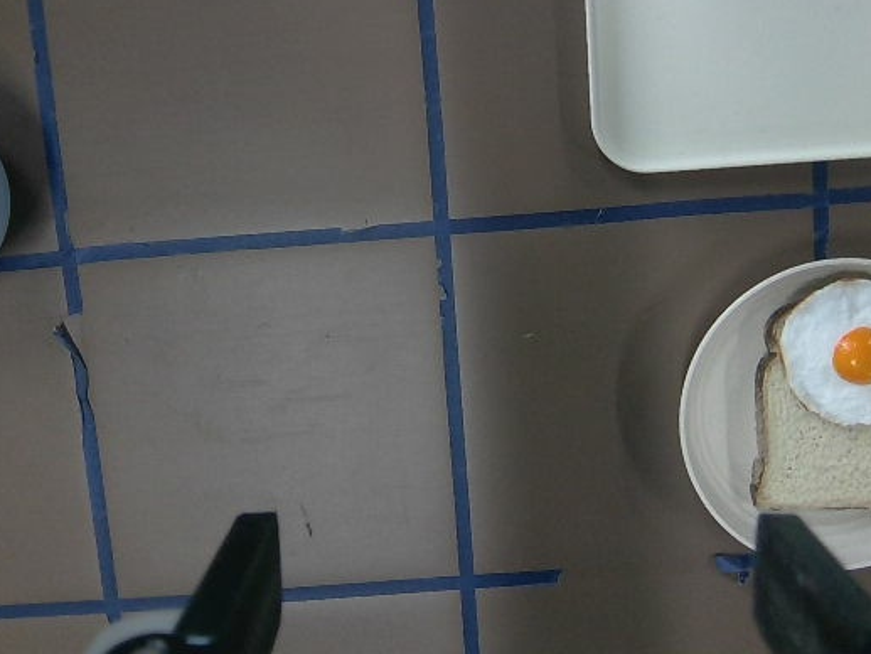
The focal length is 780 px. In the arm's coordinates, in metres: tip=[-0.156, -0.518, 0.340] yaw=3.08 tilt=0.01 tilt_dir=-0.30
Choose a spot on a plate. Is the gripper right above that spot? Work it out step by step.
Plate: pixel (718, 430)
Spot straight below the gripper: (474, 285)
Error right in the picture ≈ 0.158 m
Error up in the picture ≈ -0.096 m
Picture right, in the arm's axes = (cos(yaw), sin(yaw)) = (cos(3.08), sin(3.08)) = (-0.998, 0.062)
Picture up, in the arm's axes = (-sin(yaw), cos(yaw)) = (-0.062, -0.998)
Move = error right · picture right + error up · picture up = 0.158 · (-0.998, 0.062) + (-0.096) · (-0.062, -0.998) = (-0.152, 0.106) m
New position = tip + move = (-0.156, -0.518) + (-0.152, 0.106) = (-0.308, -0.412) m
Length of the move = √((-0.152)² + 0.106²) = 0.185 m
Lined up (within 0.02 m)? 0.185 ≥ 0.02, so no
